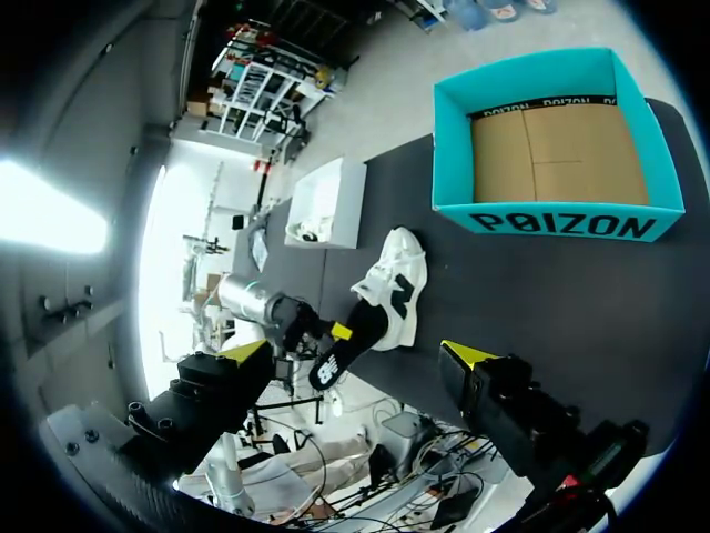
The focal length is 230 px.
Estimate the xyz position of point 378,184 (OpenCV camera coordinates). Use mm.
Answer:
(67, -236, 695)

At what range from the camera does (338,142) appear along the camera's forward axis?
261.4 cm

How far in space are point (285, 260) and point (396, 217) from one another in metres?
0.78

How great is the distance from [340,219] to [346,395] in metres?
1.78

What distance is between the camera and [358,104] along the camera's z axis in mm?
2379

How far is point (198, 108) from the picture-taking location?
313.1cm

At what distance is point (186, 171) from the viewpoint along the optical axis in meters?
3.79

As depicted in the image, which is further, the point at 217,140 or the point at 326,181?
the point at 217,140

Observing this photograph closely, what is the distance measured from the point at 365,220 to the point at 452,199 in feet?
1.23

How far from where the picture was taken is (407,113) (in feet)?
5.71

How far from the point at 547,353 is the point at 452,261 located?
0.918 feet

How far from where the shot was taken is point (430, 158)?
0.54m

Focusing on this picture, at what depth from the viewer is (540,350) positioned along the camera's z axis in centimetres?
29.6

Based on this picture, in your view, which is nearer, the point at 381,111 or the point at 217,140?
the point at 381,111

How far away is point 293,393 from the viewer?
2.01 meters

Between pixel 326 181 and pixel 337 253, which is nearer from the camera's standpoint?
pixel 337 253

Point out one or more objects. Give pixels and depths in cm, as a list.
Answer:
- empty shoebox (556,222): 25.0 cm
- sneaker (398,277): 50.7 cm
- insole (330,364): 42.8 cm

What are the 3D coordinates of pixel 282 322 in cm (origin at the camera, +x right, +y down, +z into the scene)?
(-16.5, 13.4, 49.0)
